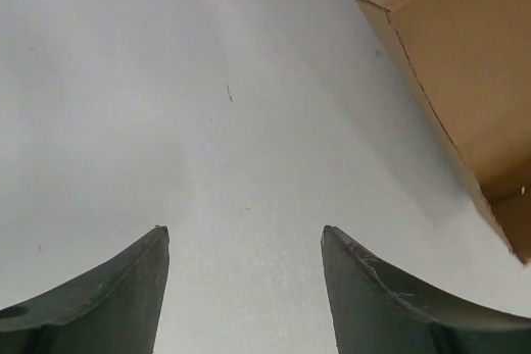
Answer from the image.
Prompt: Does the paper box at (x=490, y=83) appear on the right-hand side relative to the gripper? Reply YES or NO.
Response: YES

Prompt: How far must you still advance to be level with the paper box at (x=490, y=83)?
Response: The paper box at (x=490, y=83): 11.2 centimetres.

